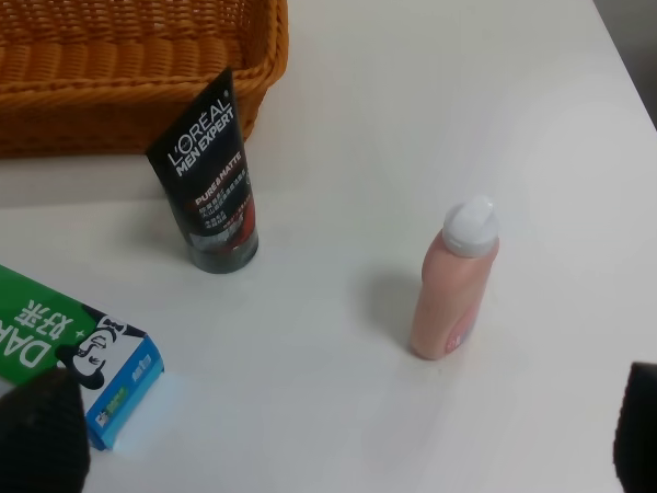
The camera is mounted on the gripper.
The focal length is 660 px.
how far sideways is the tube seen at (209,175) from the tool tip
My estimate is 7.8 cm left.
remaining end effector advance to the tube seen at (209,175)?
Something like 27.0 cm.
